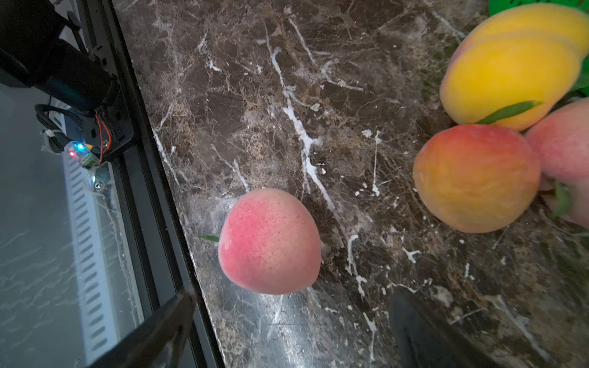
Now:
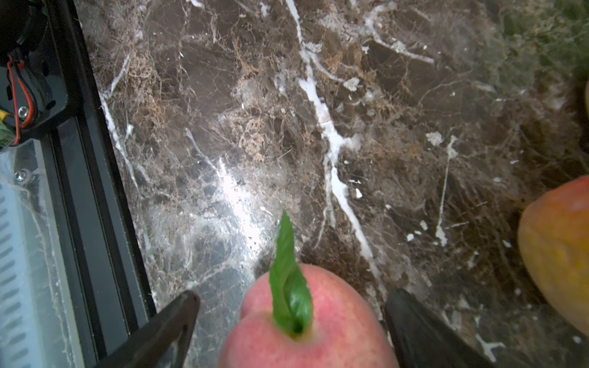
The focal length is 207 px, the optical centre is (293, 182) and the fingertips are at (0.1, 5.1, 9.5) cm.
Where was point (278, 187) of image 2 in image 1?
[273, 173]
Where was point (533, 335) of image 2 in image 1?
[436, 243]
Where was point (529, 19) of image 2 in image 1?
[415, 61]
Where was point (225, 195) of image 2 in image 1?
[239, 182]
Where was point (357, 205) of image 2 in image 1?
[323, 178]
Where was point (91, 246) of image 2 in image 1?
[147, 228]
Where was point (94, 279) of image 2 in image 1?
[148, 249]
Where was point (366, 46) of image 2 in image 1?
[322, 84]
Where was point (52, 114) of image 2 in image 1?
[123, 143]
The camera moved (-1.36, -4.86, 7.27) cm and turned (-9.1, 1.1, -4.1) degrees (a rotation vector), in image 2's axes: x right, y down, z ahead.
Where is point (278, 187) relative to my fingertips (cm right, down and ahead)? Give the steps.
In image 1: (273, 173)
Lens distortion: small
Corrected for the turn = (273, 173) rotated by (9.1, -1.1, 4.1) degrees = (270, 138)
Shift in y = 138 − 187 = -49 px
Pixels from centre = 138 − 182 = -44 px
Depth = (focal length × move down − pixels from centre × move ahead) ÷ shift = (207 × (-4.86) − (-44) × 7.27) ÷ (-49) = (-1006.02 − (-319.88)) ÷ (-49) = -686.14 ÷ (-49) = 14.0 cm
Right of the camera = (x − centre x) × depth ÷ focal length = (278 − 293) × 14.0 ÷ 207 = -1.0 cm
Down from the camera = (y − centre y) × depth ÷ focal length = (187 − 182) × 14.0 ÷ 207 = 0.3 cm
From the fingertips = (right, down, depth) − fingertips = (-1.0, 0.3, 14.0) − (0.1, 5.1, 9.5) = (-1.1, -4.8, 4.5) cm
Is that point where the fingertips would close? no
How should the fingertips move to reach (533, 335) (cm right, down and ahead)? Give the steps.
In image 1: (436, 243)
Lens distortion: small
Corrected for the turn = (436, 243) rotated by (9.1, -1.1, 4.1) degrees = (422, 217)
Shift in y = 217 − 335 = -118 px
Pixels from centre = 217 − 182 = 35 px
Depth = (focal length × move down − pixels from centre × move ahead) ÷ shift = (207 × (-4.86) − 35 × 7.27) ÷ (-118) = (-1006.02 − 254.45) ÷ (-118) = -1260.47 ÷ (-118) = 10.7 cm
Right of the camera ≈ 12.5 cm
Down from the camera ≈ 7.4 cm
From the fingertips = (right, down, depth) − fingertips = (12.5, 7.4, 10.7) − (0.1, 5.1, 9.5) = (12.4, 2.3, 1.2) cm
Is that point where the fingertips would close? no
